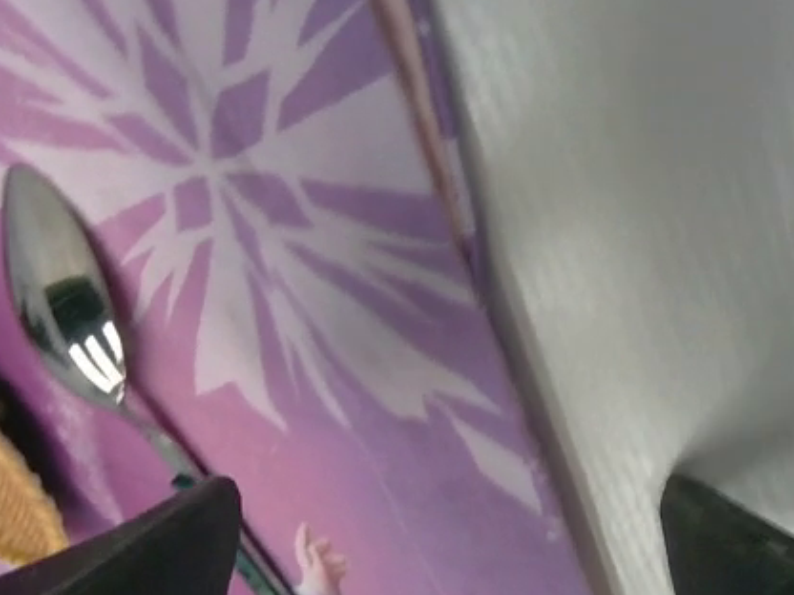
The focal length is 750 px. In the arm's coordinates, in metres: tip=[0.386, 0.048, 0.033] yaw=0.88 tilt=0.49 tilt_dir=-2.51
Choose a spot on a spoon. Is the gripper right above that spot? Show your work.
Spoon: pixel (58, 287)
Going straight down, the gripper lands at: (485, 435)
Error right in the image: about -0.115 m
Error up in the image: about 0.006 m
Image right, in the arm's axes = (cos(yaw), sin(yaw)) = (cos(0.88), sin(0.88)) = (0.637, 0.771)
Image up, in the arm's axes = (-sin(yaw), cos(yaw)) = (-0.771, 0.637)
Move = error right * image right + error up * image up = -0.115 * (0.637, 0.771) + 0.006 * (-0.771, 0.637) = (-0.078, -0.085) m
Goal = tip + move = (0.386, 0.048) + (-0.078, -0.085) = (0.308, -0.037) m
Length of the move = sqrt((-0.078)^2 + (-0.085)^2) = 0.115 m
Lined up (within 0.02 m)? 0.115 >= 0.02, so no
